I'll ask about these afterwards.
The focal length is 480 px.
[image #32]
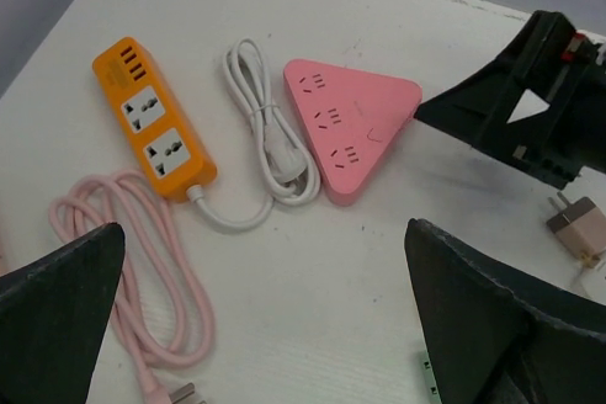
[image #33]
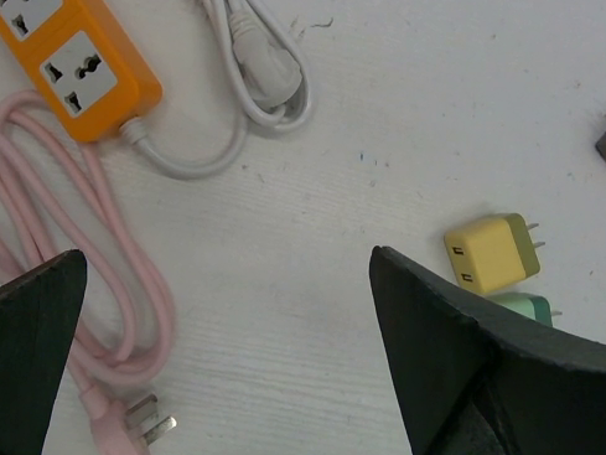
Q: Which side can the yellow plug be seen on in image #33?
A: right
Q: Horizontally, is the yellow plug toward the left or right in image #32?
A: left
